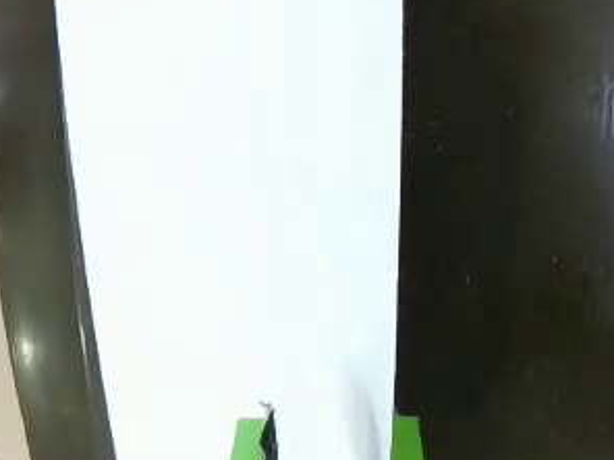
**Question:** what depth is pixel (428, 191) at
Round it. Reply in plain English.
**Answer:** I'd say 18 cm.

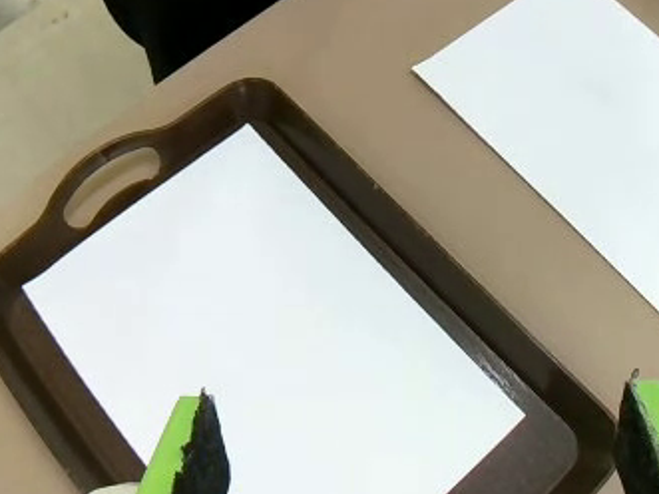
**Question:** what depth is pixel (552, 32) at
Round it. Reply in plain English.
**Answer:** I'd say 59 cm.

